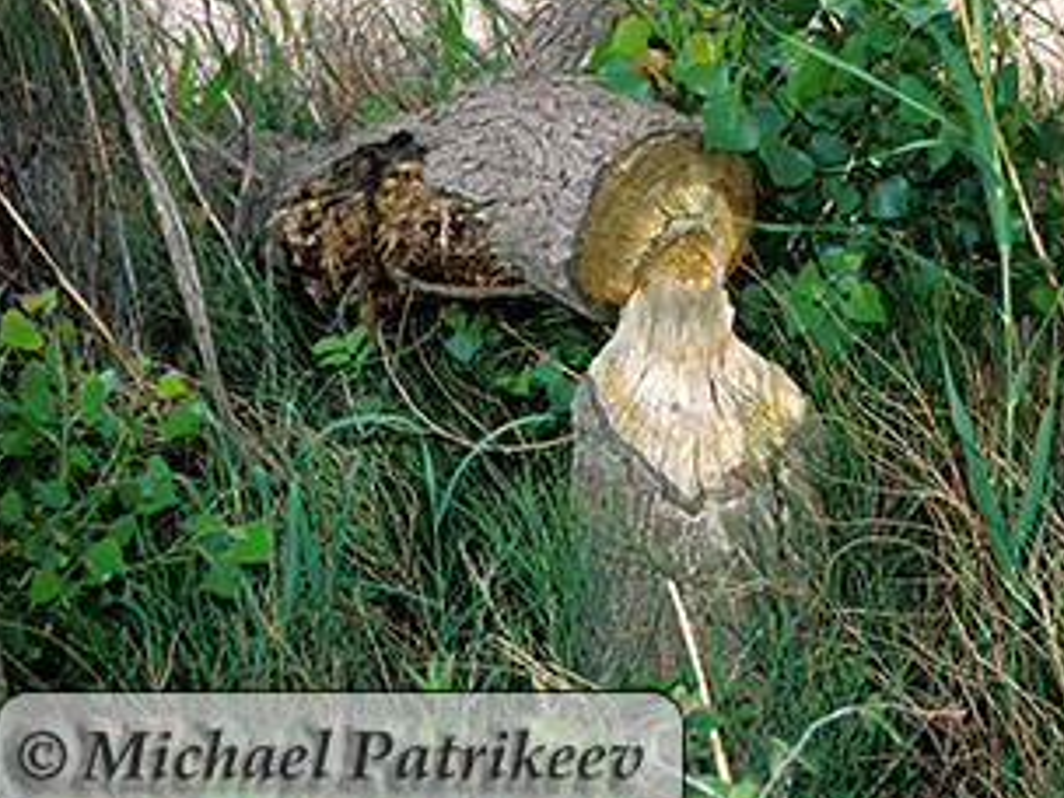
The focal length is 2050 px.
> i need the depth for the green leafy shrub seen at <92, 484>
Its depth is about 257.7 cm.
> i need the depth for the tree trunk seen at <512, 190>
Its depth is about 280.7 cm.
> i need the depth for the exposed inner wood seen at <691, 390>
Its depth is about 258.2 cm.
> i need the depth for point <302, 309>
Its depth is about 314.2 cm.
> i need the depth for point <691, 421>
Its depth is about 256.5 cm.
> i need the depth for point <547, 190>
Its depth is about 275.6 cm.
